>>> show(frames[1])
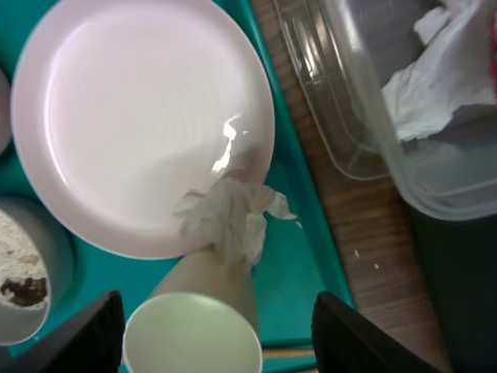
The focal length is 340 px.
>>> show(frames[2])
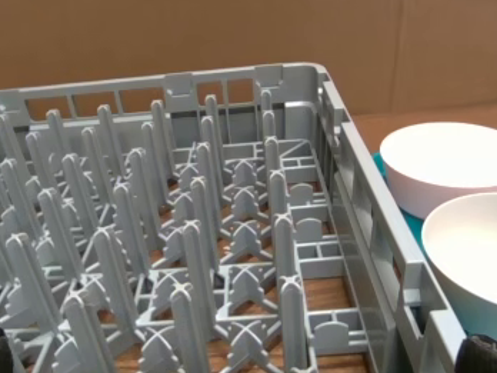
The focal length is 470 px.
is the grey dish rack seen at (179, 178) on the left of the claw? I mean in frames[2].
Yes
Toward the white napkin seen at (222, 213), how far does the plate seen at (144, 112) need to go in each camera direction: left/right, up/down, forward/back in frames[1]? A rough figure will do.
Right: 56 millimeters; down: 70 millimeters; back: 21 millimeters
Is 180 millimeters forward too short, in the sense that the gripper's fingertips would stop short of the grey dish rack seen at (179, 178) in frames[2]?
Yes
